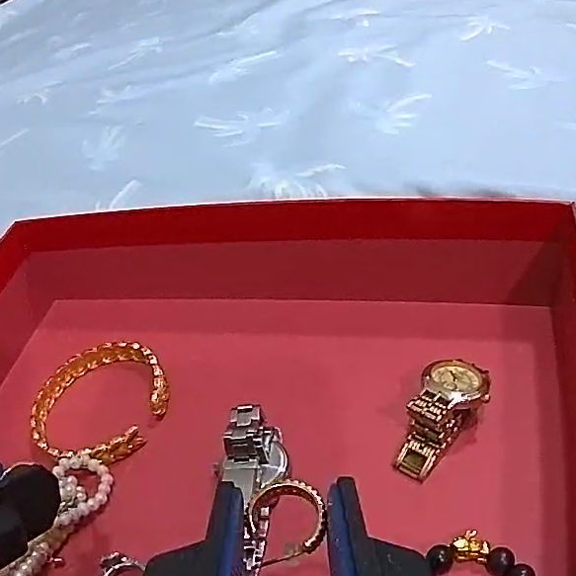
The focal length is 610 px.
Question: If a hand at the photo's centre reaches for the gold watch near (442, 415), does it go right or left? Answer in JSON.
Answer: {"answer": "right"}

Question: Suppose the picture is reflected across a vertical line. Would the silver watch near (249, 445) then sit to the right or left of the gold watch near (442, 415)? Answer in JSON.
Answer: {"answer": "right"}

